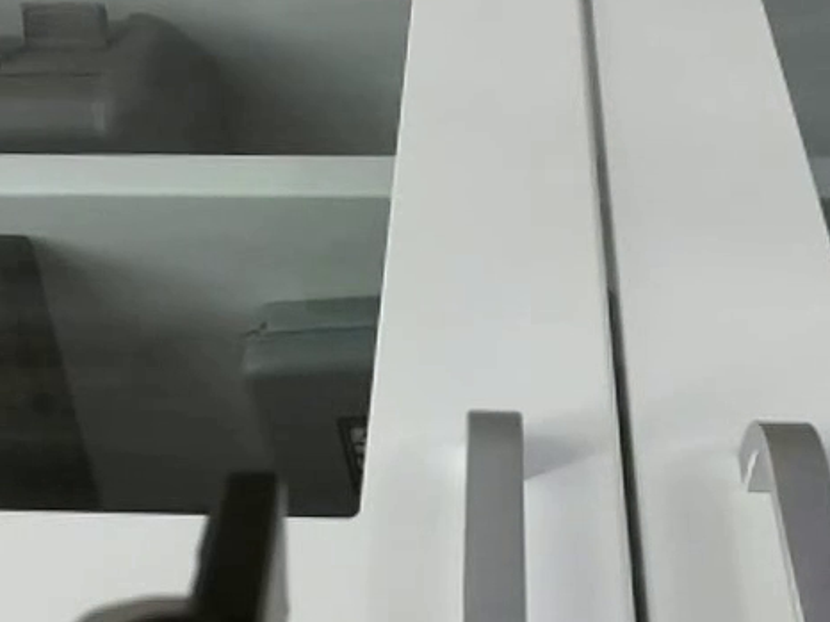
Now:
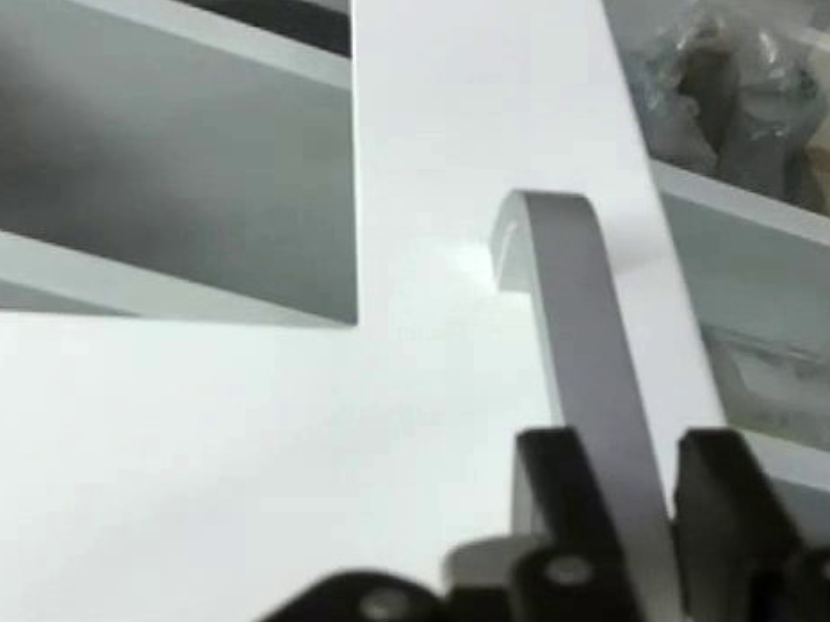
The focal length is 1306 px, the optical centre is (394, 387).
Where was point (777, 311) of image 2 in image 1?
out of view
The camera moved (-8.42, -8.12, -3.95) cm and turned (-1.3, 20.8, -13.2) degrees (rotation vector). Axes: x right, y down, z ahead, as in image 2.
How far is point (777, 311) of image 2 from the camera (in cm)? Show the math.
Same point in image 1: out of view, so can't triangulate
Depth by eye ≈ 80.8 cm
